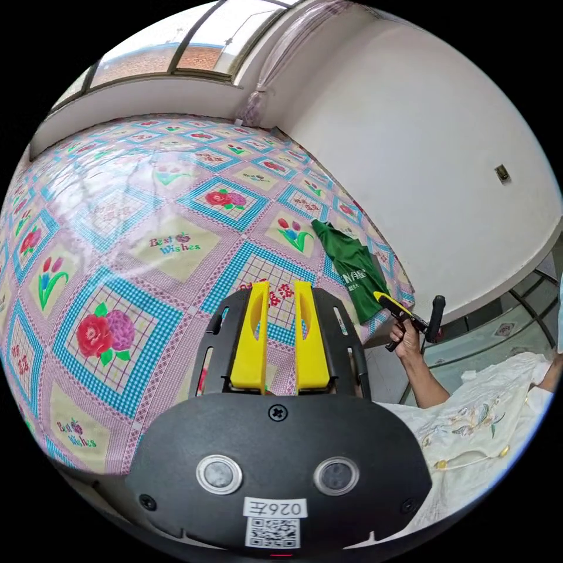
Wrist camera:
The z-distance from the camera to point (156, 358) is 250 millimetres.
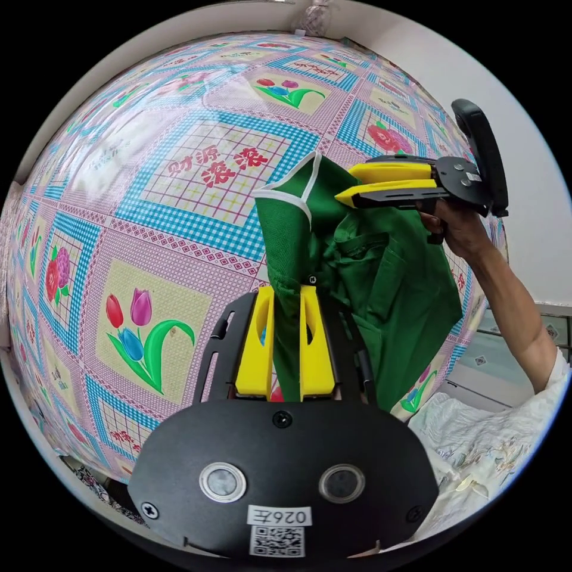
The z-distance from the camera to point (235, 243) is 203 millimetres.
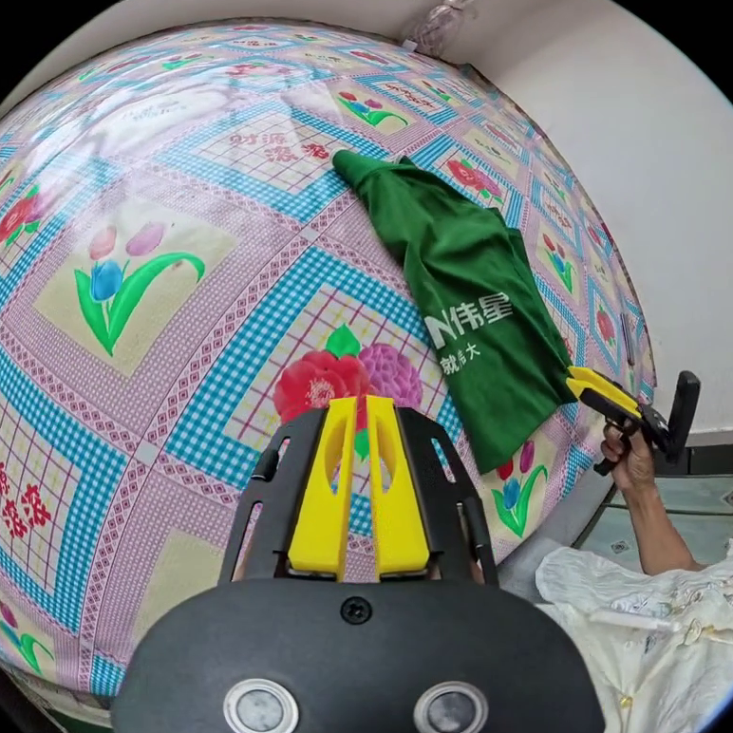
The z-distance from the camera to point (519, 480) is 342 millimetres.
